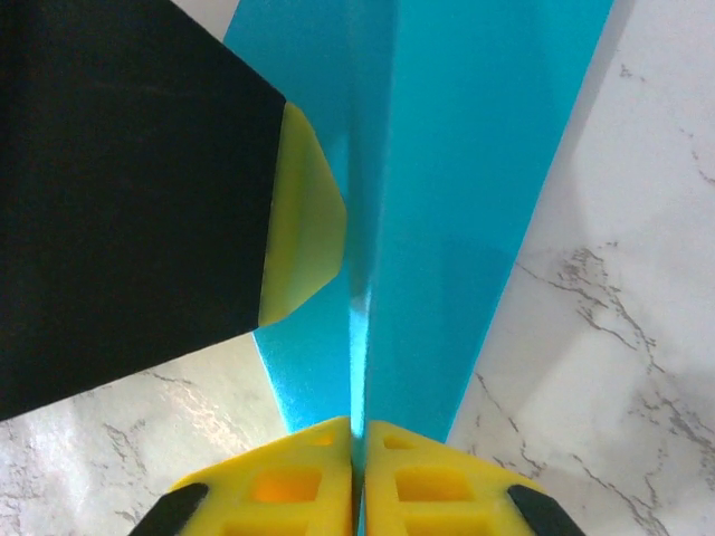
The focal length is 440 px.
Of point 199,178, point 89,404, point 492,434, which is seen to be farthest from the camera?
point 89,404

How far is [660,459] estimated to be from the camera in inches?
3.85

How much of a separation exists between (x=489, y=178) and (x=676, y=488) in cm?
8.1

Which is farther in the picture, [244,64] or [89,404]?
[89,404]

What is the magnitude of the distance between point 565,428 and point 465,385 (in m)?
0.03

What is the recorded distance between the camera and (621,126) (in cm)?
10.4

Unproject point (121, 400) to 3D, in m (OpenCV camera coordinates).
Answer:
(-0.067, 0.037, 0.124)

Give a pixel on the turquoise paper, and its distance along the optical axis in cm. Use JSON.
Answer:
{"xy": [469, 168], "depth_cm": 10.7}

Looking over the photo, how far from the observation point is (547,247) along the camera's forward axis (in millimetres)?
105

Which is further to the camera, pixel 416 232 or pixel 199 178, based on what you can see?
pixel 416 232

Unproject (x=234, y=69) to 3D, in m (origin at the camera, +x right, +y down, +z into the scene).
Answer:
(-0.017, -0.029, 0.062)

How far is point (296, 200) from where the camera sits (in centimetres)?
7.1

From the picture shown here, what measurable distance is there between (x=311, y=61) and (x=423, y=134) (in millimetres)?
39

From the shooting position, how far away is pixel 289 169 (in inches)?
2.72

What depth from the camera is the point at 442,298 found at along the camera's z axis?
0.350ft

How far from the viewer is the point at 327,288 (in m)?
0.11

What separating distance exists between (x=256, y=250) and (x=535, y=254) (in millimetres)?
70

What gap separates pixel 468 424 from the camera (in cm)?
10.6
